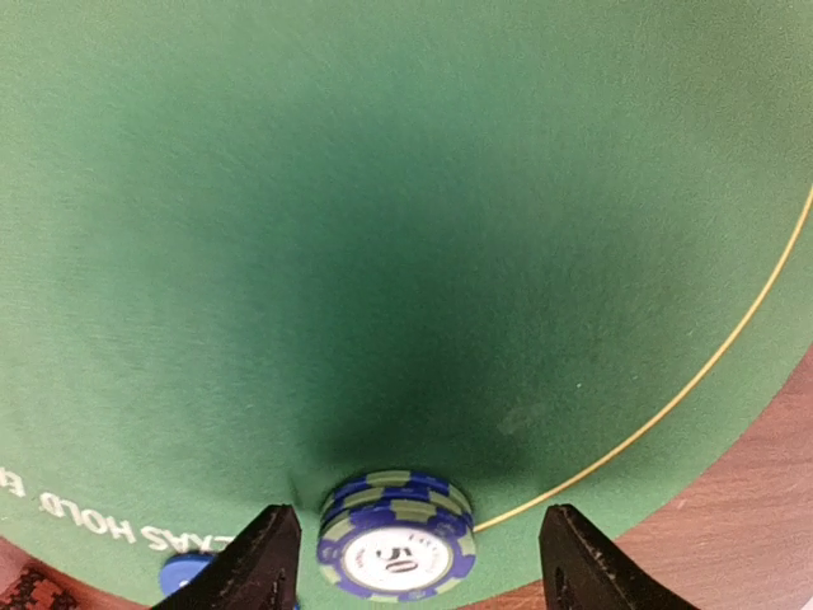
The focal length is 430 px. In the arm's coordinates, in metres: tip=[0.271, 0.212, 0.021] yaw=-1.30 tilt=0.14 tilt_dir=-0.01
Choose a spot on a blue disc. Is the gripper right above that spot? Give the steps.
Blue disc: pixel (182, 568)
Going straight down, the gripper lands at: (419, 533)
Offset right in the picture: about -0.074 m
Offset up in the picture: about -0.028 m
Picture right, in the arm's axes = (cos(yaw), sin(yaw)) = (cos(-1.30), sin(-1.30)) = (0.267, -0.964)
Picture up, in the arm's axes = (-sin(yaw), cos(yaw)) = (0.964, 0.267)
Move = offset right * picture right + offset up * picture up = -0.074 * (0.267, -0.964) + (-0.028) * (0.964, 0.267) = (-0.047, 0.064) m
Goal = tip + move = (0.271, 0.212) + (-0.047, 0.064) = (0.224, 0.276) m
Length of the move = sqrt((-0.047)^2 + 0.064^2) = 0.079 m
Lined up (within 0.02 m)? 0.079 >= 0.02, so no
